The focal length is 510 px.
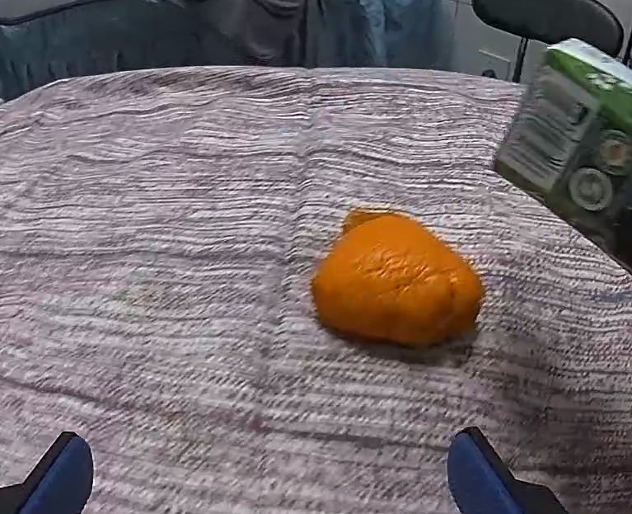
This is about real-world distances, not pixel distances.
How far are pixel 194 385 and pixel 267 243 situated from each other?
82 mm

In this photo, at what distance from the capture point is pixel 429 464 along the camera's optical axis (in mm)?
169

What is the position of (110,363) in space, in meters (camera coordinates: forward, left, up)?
(0.195, 0.085, -0.044)

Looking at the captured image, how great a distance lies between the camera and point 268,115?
327 mm

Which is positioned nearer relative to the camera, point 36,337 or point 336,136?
point 36,337

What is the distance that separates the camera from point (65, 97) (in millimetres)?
400

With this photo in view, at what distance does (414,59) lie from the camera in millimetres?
917

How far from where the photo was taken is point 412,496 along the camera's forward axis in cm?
15.7

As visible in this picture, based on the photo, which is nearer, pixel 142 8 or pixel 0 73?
pixel 142 8

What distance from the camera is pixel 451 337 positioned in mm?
204

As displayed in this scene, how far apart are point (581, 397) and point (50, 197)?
31.2 cm

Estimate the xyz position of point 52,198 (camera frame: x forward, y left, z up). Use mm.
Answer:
(283, 163, 39)

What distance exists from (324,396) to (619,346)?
144mm

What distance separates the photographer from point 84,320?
213 mm

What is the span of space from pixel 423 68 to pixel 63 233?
88.6cm

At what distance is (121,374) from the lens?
7.52 inches

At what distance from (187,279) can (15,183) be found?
0.174m

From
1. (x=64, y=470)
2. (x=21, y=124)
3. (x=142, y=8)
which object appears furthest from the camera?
(x=142, y=8)

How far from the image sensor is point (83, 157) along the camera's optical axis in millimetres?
309

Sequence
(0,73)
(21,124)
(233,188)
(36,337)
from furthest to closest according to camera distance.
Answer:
1. (0,73)
2. (21,124)
3. (233,188)
4. (36,337)

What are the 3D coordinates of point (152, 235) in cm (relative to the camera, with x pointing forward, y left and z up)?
(25.1, 8.4, 1.2)

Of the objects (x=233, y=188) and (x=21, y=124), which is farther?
(x=21, y=124)

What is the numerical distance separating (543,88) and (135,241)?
204 mm
